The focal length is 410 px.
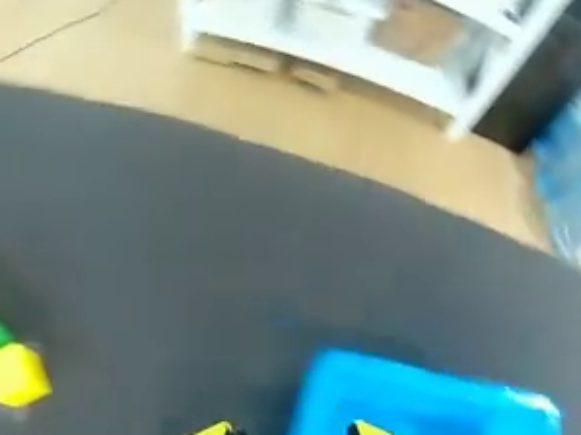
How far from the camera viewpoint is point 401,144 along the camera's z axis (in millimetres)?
1418

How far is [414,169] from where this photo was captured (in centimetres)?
137.2

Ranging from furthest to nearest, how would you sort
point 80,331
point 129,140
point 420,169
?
point 420,169 → point 129,140 → point 80,331

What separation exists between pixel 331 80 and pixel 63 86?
39.01 inches

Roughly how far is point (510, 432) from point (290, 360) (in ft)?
0.56

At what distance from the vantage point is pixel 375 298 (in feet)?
0.99

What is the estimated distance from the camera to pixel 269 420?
24.2 cm

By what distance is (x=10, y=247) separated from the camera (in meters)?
0.27

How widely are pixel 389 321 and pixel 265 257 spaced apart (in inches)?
4.10

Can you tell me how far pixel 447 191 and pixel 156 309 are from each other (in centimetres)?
126.8

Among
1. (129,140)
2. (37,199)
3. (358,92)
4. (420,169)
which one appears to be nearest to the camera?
(37,199)

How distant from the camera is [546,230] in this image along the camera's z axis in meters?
1.37

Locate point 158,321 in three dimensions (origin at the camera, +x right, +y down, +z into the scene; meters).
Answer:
(-0.090, 0.068, 0.263)

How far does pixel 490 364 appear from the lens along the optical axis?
11.32 inches

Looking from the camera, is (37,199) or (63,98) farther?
(63,98)

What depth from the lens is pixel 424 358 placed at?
11.09 inches

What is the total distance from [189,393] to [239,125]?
116.9cm

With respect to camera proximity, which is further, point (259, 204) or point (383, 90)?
point (383, 90)

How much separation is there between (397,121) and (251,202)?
4.180 ft

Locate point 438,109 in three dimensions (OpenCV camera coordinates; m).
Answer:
(0.589, -0.454, 1.562)

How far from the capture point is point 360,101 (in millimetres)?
1487

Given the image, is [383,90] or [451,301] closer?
[451,301]

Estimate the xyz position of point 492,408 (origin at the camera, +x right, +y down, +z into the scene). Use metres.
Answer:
(0.128, 0.117, 0.215)
